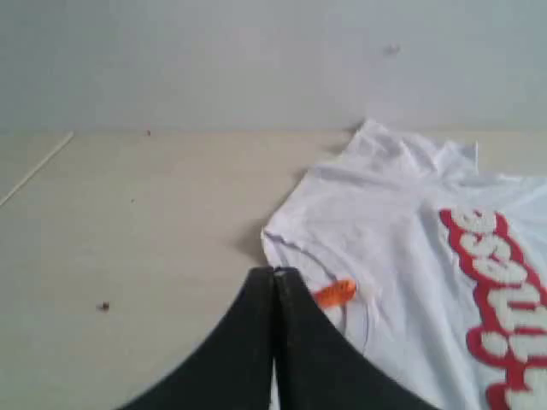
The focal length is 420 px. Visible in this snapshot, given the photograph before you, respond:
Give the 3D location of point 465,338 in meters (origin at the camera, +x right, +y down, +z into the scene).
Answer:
(0.148, 0.116, 0.324)

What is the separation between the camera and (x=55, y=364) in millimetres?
338

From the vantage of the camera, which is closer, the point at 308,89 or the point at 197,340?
the point at 197,340

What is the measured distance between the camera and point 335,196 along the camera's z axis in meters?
0.50

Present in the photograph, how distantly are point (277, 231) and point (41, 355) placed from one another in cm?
23.7

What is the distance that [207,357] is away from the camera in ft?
0.24

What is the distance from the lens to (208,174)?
574 millimetres

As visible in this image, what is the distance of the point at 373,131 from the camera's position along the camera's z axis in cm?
62.6

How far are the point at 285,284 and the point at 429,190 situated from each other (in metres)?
0.43

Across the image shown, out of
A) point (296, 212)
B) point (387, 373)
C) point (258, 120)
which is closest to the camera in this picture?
point (387, 373)

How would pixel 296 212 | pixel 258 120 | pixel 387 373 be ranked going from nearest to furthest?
pixel 387 373 < pixel 296 212 < pixel 258 120

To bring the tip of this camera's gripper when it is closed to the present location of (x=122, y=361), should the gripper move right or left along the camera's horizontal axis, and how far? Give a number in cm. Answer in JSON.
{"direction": "left", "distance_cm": 11.8}

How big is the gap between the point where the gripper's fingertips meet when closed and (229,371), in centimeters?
5.2

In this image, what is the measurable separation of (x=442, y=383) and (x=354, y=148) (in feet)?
1.18

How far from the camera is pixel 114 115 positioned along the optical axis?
26.85 inches

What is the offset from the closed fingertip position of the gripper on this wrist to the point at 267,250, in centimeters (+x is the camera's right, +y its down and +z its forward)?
(-0.6, 3.4, 30.8)

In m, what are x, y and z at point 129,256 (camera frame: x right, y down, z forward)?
(-0.149, 0.074, 0.443)

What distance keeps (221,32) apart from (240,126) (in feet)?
0.49

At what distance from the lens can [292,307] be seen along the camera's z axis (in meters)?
0.09

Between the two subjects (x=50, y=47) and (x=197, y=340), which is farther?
(x=50, y=47)

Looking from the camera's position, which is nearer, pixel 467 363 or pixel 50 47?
pixel 467 363

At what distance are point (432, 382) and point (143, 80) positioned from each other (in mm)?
543

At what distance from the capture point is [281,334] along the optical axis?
9.1cm

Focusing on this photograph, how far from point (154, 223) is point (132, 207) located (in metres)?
0.05

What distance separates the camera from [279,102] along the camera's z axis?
2.098 feet

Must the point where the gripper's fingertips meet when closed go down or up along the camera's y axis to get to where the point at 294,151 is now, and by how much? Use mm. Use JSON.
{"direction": "up", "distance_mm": 82}

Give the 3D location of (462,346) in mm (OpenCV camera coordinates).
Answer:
(143, 120, 318)
